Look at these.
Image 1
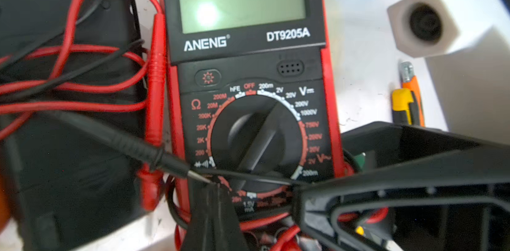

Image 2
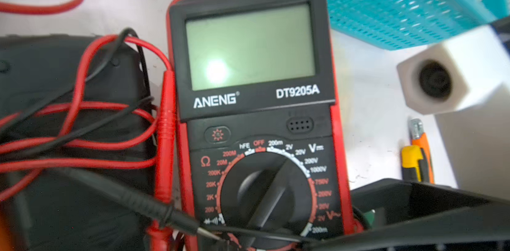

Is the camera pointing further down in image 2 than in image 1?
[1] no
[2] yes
[1] no
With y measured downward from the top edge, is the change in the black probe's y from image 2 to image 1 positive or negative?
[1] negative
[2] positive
[1] negative
